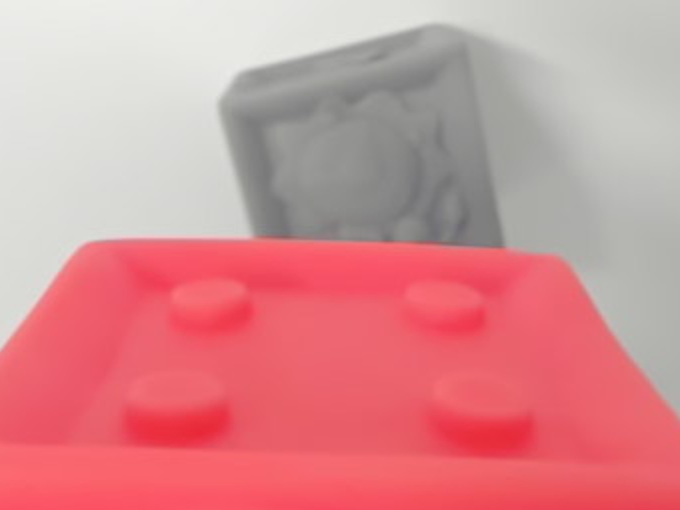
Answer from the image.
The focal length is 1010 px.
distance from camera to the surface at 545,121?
10.7 inches

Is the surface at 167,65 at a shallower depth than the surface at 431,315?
no

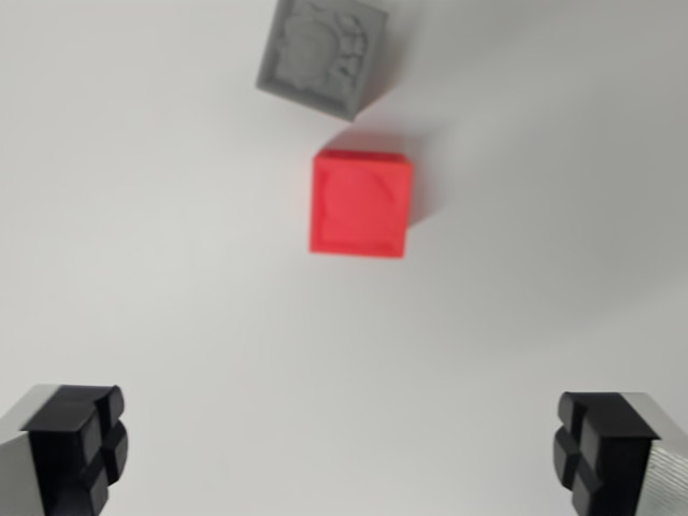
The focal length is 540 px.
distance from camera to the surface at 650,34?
12.5 inches

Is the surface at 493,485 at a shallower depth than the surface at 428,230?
no

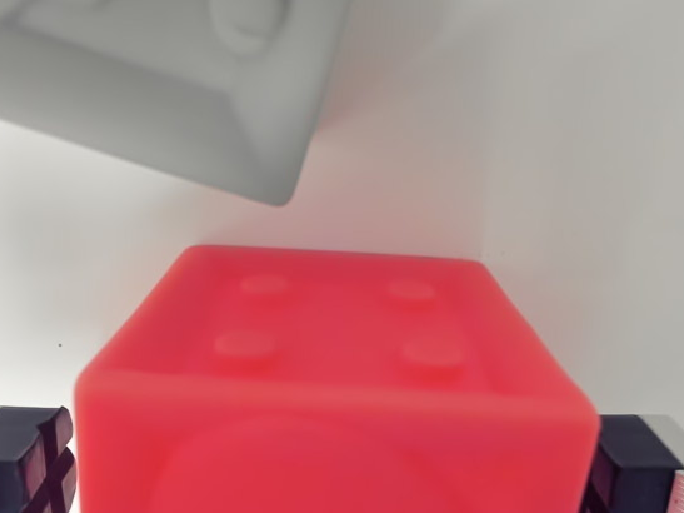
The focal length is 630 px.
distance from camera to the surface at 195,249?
4.3 inches

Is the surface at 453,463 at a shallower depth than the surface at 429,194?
yes

